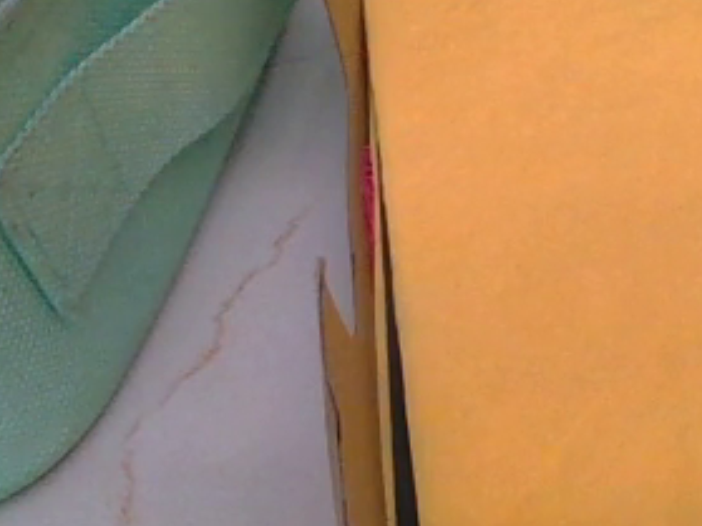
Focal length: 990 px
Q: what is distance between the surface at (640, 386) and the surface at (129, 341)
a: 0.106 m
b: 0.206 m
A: a
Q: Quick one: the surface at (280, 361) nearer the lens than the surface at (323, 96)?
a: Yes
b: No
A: a
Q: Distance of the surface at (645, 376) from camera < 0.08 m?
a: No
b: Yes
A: a
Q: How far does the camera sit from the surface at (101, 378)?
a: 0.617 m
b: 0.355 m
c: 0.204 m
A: c
